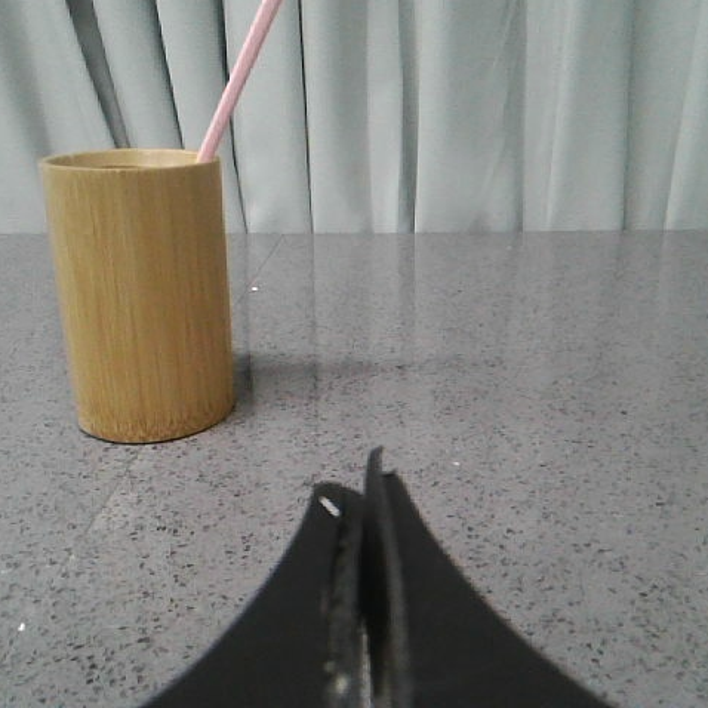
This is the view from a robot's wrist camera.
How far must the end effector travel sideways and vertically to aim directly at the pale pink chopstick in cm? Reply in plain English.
The offset is 5.3 centimeters left and 6.3 centimeters up.
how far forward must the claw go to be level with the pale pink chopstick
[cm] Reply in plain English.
The pale pink chopstick: 25.1 centimeters.
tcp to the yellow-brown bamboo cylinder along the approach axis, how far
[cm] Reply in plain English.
21.2 centimeters more.
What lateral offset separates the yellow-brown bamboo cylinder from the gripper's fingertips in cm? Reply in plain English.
9.6 centimeters left, more or less.
